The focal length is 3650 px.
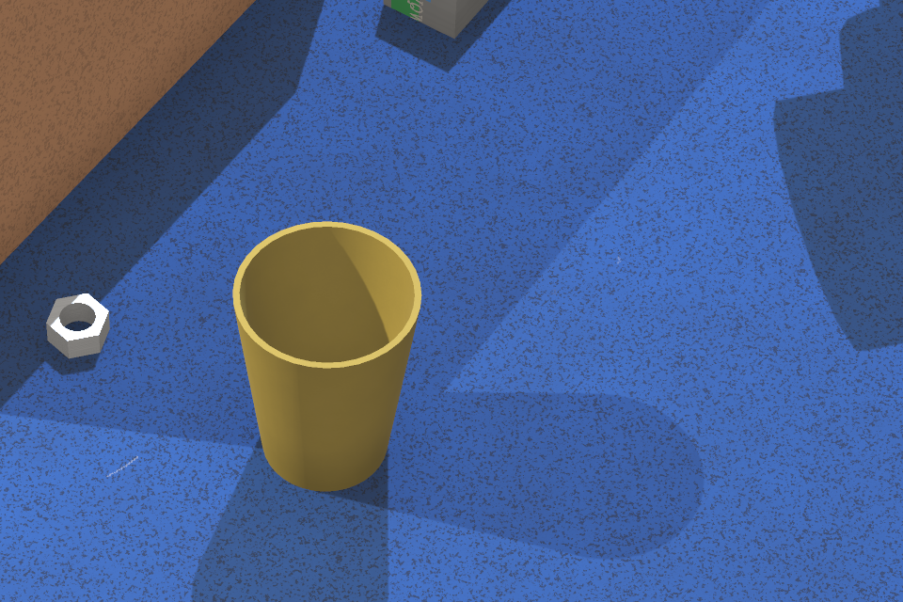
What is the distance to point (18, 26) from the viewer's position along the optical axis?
1.637 m

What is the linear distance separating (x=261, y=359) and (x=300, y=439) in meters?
0.055

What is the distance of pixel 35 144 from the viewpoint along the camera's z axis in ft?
5.594

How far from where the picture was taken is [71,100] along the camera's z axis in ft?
5.631

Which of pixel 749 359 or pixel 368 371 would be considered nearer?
pixel 368 371

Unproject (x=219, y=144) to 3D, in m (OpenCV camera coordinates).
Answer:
(-0.113, -0.077, 1.784)

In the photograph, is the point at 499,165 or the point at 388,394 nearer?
the point at 388,394

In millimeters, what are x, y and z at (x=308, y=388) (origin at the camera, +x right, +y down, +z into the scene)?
(-62, 38, 1579)

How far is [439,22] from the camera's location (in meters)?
1.830

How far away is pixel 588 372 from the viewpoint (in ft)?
5.589

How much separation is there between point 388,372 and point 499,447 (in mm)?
106

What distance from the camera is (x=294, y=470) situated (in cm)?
164.5

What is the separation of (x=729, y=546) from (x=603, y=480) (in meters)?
0.066

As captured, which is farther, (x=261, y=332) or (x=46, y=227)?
(x=46, y=227)

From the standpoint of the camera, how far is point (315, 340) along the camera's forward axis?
1662 millimetres

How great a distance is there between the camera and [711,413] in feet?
5.547

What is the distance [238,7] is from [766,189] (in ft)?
0.924
